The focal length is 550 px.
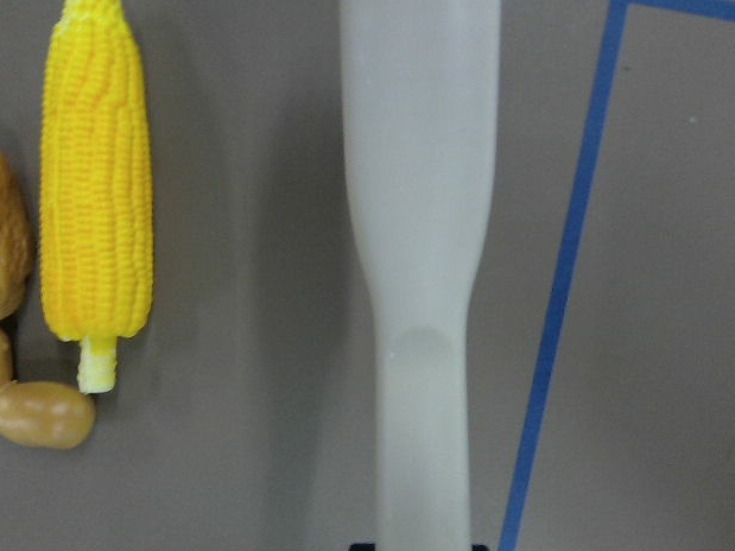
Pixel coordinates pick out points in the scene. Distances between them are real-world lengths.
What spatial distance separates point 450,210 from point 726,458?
30.0cm

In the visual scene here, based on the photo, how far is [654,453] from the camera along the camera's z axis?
0.321 m

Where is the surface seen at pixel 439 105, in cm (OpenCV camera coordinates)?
(1.7, -3.9, 12.6)

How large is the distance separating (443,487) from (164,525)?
0.850ft

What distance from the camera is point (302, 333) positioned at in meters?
0.310

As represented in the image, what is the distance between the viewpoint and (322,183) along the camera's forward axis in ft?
0.978

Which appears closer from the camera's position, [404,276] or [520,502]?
[404,276]

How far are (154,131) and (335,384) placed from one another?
17.0cm

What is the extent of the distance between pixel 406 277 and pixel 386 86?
0.146 feet

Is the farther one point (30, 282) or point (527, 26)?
point (30, 282)

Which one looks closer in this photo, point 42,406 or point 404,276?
point 404,276

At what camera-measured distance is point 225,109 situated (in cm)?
29.3

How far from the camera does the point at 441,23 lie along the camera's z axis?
125 millimetres

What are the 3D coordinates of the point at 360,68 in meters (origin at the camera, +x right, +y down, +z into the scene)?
(-0.002, -0.049, 0.129)

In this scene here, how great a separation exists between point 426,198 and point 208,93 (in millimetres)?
207

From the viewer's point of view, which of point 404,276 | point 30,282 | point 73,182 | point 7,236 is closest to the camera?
point 404,276

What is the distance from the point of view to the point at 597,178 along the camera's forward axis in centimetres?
29.9

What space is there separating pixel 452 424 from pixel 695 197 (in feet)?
0.805

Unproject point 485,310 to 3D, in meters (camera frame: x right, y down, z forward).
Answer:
(0.066, 0.020, 0.309)

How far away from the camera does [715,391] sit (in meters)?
0.316

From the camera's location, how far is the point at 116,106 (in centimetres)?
26.4

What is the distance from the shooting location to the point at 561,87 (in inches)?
11.49

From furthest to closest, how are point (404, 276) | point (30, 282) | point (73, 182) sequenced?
point (30, 282)
point (73, 182)
point (404, 276)
